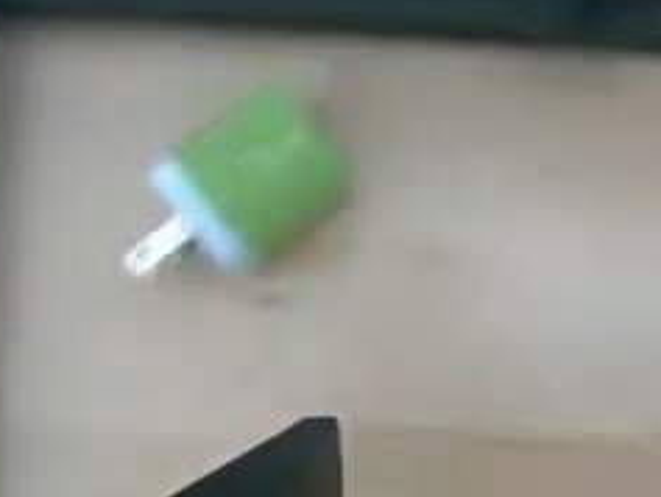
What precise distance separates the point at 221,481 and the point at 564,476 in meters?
0.148

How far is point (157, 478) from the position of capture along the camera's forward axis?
233 mm

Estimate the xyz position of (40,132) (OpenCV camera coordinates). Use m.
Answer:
(-0.072, -0.029, 0.249)

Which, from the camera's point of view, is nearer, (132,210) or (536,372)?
(536,372)

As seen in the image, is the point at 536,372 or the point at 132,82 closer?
the point at 536,372

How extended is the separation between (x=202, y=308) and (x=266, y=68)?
0.063m

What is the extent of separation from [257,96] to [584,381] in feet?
0.336

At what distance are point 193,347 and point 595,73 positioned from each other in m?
0.122

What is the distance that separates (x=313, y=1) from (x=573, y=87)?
0.067 meters

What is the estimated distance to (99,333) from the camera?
0.787ft

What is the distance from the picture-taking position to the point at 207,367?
9.20 inches

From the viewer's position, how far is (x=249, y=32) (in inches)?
9.49

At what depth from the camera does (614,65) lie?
0.221 m

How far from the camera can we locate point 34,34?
0.825 ft

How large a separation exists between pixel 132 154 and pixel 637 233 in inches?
5.09

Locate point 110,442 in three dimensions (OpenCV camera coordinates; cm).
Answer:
(-5.4, 4.9, 23.7)

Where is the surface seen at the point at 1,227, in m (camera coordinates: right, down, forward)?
(-0.082, -0.005, 0.248)

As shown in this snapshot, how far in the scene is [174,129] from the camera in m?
0.243

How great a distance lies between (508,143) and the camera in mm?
224

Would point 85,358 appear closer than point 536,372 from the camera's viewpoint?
No

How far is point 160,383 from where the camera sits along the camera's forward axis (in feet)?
0.773
